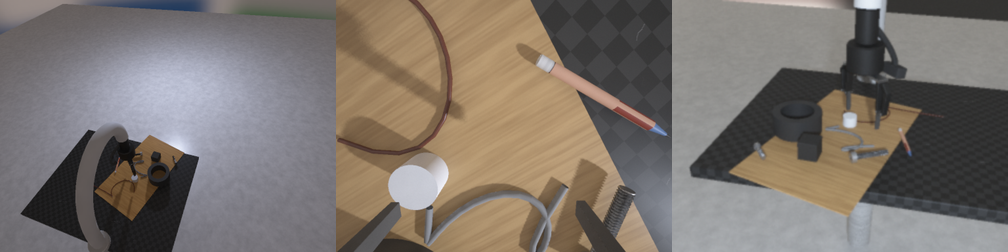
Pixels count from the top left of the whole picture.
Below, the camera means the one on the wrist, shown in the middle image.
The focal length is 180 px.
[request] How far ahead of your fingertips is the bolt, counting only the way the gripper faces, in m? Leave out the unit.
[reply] 0.026
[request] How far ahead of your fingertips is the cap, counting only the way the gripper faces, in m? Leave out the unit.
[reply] 0.016
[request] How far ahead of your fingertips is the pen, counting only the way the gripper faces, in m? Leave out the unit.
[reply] 0.033
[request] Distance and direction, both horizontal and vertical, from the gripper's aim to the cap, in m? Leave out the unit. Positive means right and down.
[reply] -0.047, -0.008
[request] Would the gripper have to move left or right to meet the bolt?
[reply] right
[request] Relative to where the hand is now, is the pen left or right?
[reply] right
